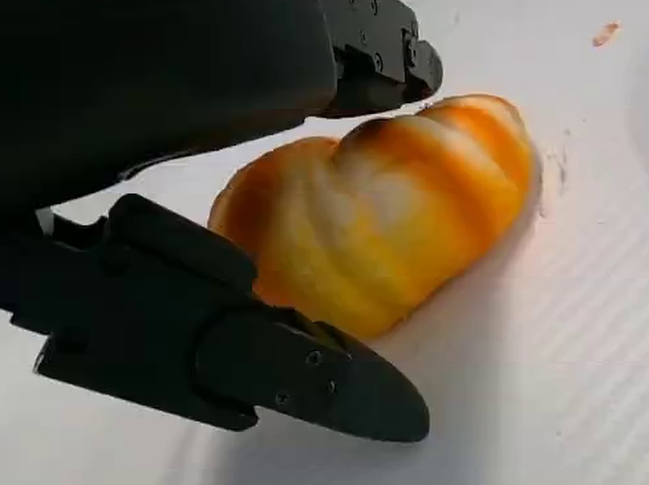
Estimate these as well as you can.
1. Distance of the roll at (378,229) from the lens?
about 13.3 centimeters
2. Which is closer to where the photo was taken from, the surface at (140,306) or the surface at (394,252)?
the surface at (140,306)
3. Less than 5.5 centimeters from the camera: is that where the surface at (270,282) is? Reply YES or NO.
NO
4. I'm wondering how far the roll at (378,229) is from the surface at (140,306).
about 6.7 centimeters
